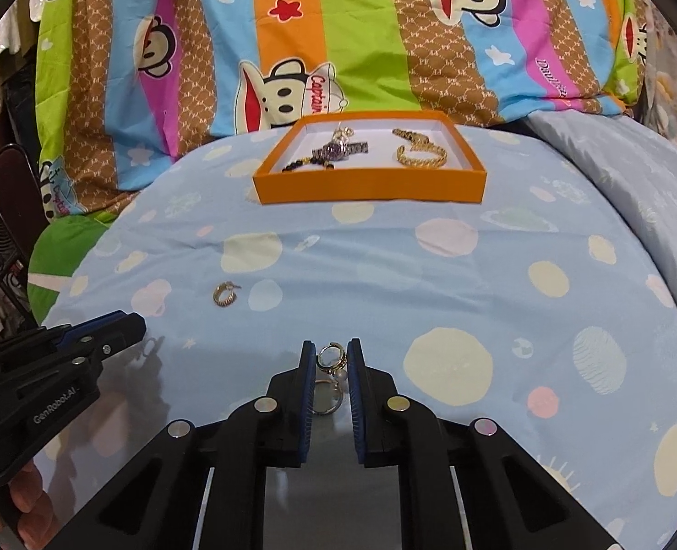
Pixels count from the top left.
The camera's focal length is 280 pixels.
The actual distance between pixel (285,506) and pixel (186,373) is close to 3.8 inches.
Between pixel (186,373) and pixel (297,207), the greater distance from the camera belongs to pixel (297,207).
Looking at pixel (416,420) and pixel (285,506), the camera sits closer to pixel (416,420).
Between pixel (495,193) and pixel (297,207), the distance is 7.4 inches.
